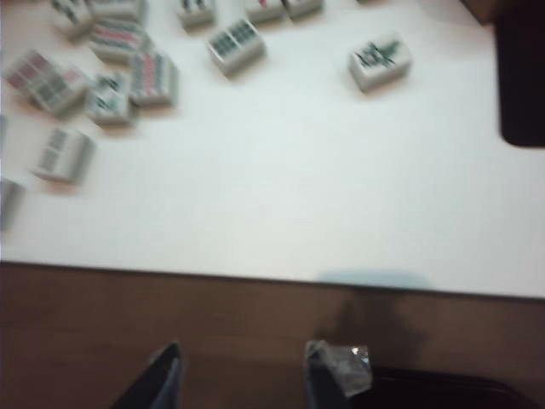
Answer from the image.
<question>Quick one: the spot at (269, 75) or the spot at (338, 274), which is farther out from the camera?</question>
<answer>spot at (269, 75)</answer>
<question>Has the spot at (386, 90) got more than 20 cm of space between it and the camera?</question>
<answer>Yes</answer>
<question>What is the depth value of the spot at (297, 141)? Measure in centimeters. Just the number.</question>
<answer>32.6</answer>
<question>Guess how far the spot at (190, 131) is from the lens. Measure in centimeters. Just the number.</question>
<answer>33.9</answer>
